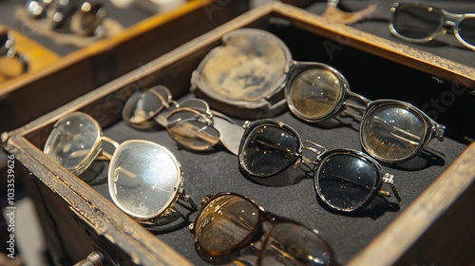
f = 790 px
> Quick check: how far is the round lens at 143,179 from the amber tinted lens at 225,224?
Estimated: 0.078 m.
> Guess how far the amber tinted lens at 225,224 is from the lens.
About 0.555 m from the camera.
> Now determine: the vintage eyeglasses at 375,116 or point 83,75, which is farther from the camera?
Point 83,75 is the farther one.
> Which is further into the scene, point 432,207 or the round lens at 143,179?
I'd go with the round lens at 143,179.
